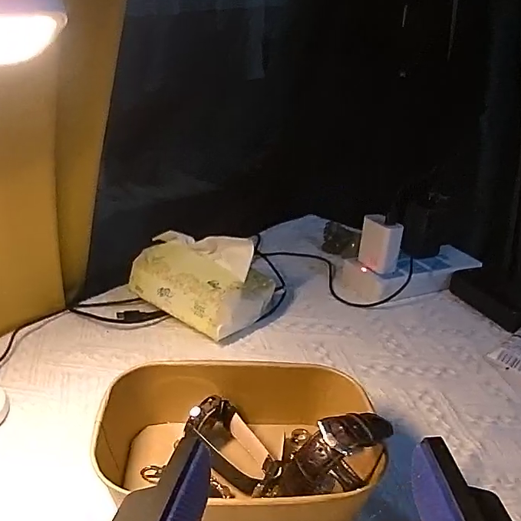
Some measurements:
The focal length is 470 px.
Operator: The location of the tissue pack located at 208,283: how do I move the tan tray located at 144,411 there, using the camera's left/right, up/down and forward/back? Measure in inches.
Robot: right 0.9, up 3.8 and forward 4.0
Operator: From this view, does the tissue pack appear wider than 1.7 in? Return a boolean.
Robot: true
